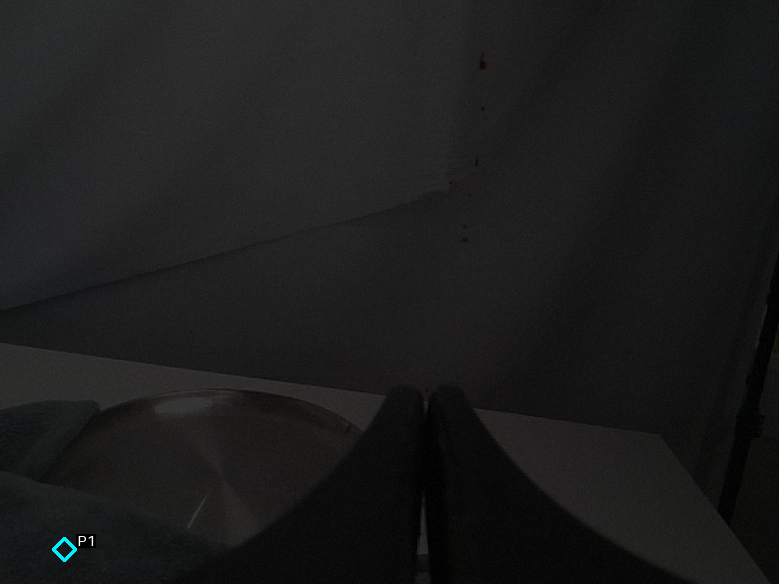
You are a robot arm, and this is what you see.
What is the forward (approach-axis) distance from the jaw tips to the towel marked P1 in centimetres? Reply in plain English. 14.7 cm in the pointing direction.
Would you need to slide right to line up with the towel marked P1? No
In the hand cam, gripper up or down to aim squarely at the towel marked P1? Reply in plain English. Down.
